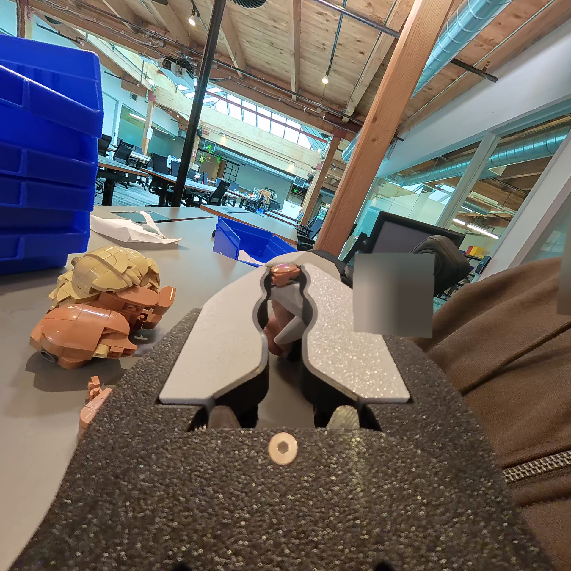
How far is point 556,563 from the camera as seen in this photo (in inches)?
3.84

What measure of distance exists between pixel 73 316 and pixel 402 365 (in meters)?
0.198

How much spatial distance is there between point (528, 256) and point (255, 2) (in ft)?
7.402

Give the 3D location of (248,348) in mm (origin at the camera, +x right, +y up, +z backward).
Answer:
(-12, -20, -77)

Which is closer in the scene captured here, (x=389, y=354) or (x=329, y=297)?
(x=389, y=354)

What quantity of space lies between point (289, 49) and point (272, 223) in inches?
143.59

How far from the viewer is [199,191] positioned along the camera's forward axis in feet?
14.726

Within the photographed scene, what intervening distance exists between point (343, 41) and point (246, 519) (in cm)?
498.0

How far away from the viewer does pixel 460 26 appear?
176.1 cm

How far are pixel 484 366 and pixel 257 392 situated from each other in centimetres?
19.9

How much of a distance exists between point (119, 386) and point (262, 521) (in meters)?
0.051

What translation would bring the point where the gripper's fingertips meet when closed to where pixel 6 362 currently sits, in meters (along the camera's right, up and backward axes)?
(-0.188, -0.062, -0.019)

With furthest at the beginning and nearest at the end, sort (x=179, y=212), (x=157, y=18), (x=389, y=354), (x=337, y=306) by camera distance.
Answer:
1. (x=157, y=18)
2. (x=179, y=212)
3. (x=337, y=306)
4. (x=389, y=354)

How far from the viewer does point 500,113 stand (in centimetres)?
232.2

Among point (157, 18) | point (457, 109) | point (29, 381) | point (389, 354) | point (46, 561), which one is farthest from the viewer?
point (157, 18)

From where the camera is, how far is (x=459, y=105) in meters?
3.118

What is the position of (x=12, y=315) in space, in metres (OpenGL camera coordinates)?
(-0.227, -0.025, -0.199)

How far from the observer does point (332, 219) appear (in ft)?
5.316

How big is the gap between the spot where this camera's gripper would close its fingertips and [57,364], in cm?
18.1

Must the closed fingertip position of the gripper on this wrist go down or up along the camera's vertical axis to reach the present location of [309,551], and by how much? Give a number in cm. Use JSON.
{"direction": "down", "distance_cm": 5.2}

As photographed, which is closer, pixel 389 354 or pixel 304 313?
pixel 389 354

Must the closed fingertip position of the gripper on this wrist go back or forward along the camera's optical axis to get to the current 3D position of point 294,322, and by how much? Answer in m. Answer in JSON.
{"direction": "forward", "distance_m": 0.025}

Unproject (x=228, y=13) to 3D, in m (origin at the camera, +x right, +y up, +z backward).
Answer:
(-0.891, 4.271, -3.766)

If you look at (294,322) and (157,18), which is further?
(157,18)

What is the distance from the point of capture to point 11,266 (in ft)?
0.774

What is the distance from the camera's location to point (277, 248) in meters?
0.836

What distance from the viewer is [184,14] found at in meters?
4.105
